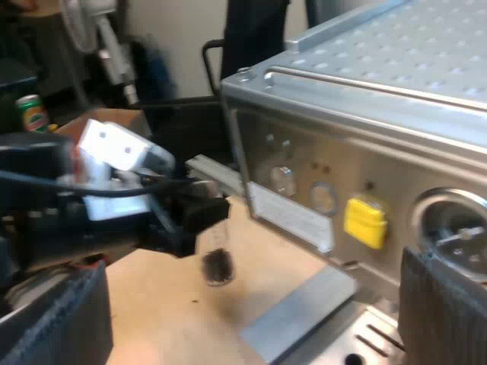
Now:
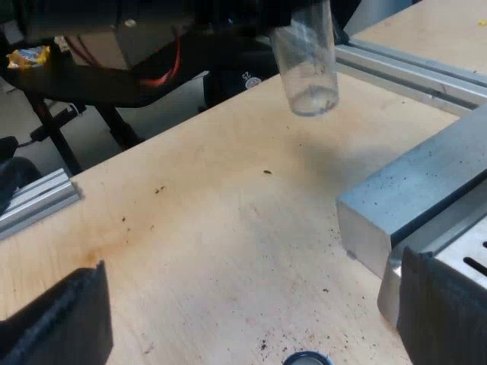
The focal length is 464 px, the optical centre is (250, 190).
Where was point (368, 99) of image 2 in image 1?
[270, 237]
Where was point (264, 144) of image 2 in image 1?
[192, 276]
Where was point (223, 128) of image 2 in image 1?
[161, 261]
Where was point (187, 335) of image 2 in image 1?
out of view
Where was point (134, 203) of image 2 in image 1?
hidden
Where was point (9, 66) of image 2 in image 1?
out of view
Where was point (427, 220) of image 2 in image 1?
[293, 351]
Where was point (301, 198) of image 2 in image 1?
[218, 325]
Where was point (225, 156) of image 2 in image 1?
[162, 287]
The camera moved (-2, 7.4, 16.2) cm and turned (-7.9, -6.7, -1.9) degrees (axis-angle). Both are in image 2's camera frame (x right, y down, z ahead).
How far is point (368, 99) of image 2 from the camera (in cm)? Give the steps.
Same point in image 1: (270, 237)
Lens distortion: small
With the camera's turn undone = (270, 237) rotated by (7.9, 6.7, 1.9) degrees = (324, 175)
Shift in y = 175 - 99 = 76 px
Pixels from centre = 175 - 190 = -15 px
Depth = (focal length * move down - pixels from centre * move ahead) / shift = (464 * 7.4 - (-15) * 16.2) / 76 = (3433.6 - (-243)) / 76 = 3676.6 / 76 = 48.4 cm
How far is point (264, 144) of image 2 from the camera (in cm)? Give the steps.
Same point in image 1: (192, 276)
Lens distortion: small
With the camera's turn undone = (192, 276) rotated by (7.9, 6.7, 1.9) degrees = (245, 210)
Shift in y = 210 - 144 = 66 px
Pixels from centre = 210 - 190 = 20 px
Depth = (focal length * move down - pixels from centre * move ahead) / shift = (464 * 7.4 - 20 * 16.2) / 66 = (3433.6 - 324) / 66 = 3109.6 / 66 = 47.1 cm
